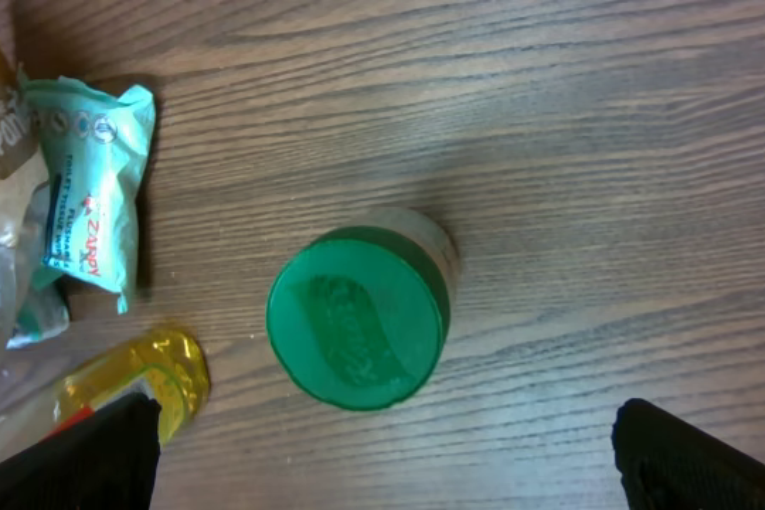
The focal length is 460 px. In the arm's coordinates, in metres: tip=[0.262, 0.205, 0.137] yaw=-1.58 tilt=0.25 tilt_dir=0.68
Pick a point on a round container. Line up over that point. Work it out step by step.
Round container: at (361, 296)
Where the gripper would land: (428, 313)
Gap right in the image ~ -0.023 m
Gap up in the image ~ 0.005 m
Image right, in the arm's axes = (cos(yaw), sin(yaw)) = (cos(-1.58), sin(-1.58)) = (-0.009, -1.000)
Image up, in the arm's axes = (-sin(yaw), cos(yaw)) = (1.000, -0.009)
Move = gap right * image right + gap up * image up = -0.023 * (-0.009, -1.000) + 0.005 * (1.000, -0.009) = (0.005, 0.023) m
Goal = tip + move = (0.262, 0.205) + (0.005, 0.023) = (0.267, 0.228) m
Distance to move = sqrt(0.005**2 + 0.023**2) = 0.024 m
Lined up to begin with (within 0.02 m)? 0.024 >= 0.02, so no
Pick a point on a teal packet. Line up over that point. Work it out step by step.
Teal packet: at (97, 125)
Where the gripper would land: (428, 313)
Gap right in the image ~ -0.175 m
Gap up in the image ~ 0.065 m
Image right, in the arm's axes = (cos(yaw), sin(yaw)) = (cos(-1.58), sin(-1.58)) = (-0.009, -1.000)
Image up, in the arm's axes = (-sin(yaw), cos(yaw)) = (1.000, -0.009)
Move = gap right * image right + gap up * image up = -0.175 * (-0.009, -1.000) + 0.065 * (1.000, -0.009) = (0.067, 0.174) m
Goal = tip + move = (0.262, 0.205) + (0.067, 0.174) = (0.329, 0.379) m
Distance to move = sqrt(0.067**2 + 0.174**2) = 0.186 m
Lined up to begin with (within 0.02 m)? 0.186 >= 0.02, so no
